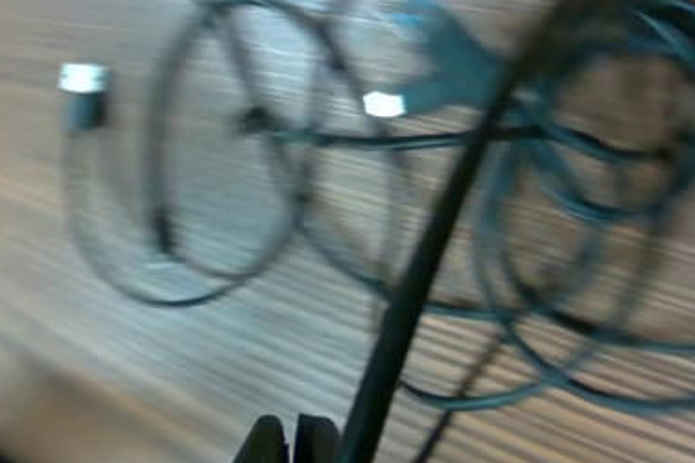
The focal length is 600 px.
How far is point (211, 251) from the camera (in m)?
0.272
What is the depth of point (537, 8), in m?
0.178
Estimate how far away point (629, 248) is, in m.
0.182
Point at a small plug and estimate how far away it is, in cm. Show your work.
Position in the image: (80, 78)
Opposite edges: (83, 65), (83, 130)
Apparent size = 130 - 65 = 65 px
True size: about 3.1 cm
Depth = focal length * true size / apparent size = 600 * 3.1 / 65 = 28.6 cm
